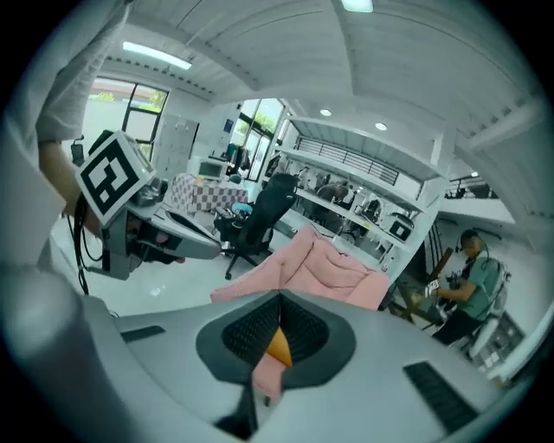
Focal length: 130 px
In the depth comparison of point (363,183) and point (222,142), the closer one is point (363,183).
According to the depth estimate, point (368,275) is 0.62 meters from the camera.
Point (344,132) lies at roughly 1.15 meters from the camera.
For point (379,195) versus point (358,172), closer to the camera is point (358,172).
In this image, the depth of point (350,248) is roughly 1.50 meters.
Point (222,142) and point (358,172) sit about 4.58 meters from each other.
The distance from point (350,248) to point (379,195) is 0.80 meters.
